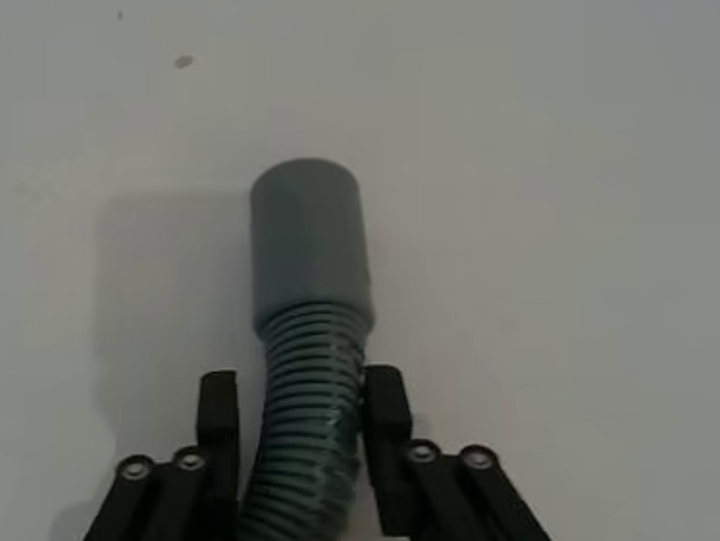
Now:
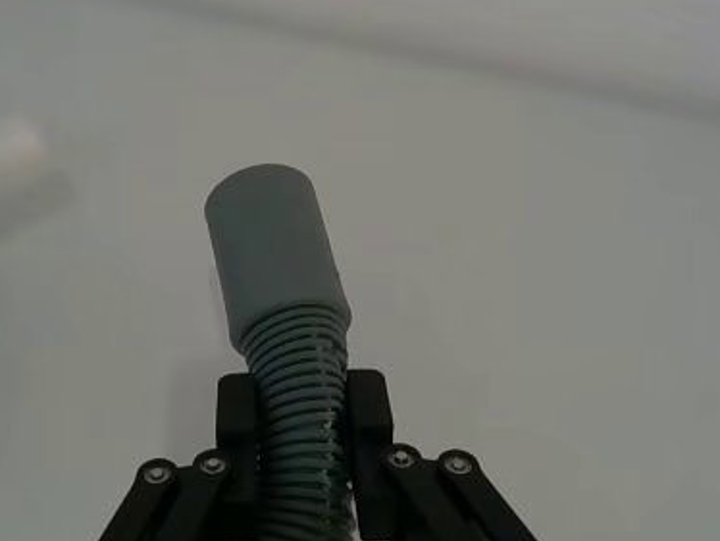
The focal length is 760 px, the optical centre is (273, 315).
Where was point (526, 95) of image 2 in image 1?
out of view
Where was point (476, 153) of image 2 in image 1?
out of view
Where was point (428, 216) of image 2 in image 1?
[385, 45]
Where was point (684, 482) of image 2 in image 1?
[669, 342]
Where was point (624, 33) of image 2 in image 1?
out of view
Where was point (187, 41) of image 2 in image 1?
out of view
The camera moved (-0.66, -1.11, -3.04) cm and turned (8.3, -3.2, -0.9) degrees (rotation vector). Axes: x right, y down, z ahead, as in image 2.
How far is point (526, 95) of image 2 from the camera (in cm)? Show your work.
Match in image 1: out of view, so can't triangulate
Depth by eye ≈ 27.4 cm
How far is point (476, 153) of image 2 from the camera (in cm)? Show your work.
Match in image 1: out of view, so can't triangulate
Depth by eye ≈ 25.9 cm
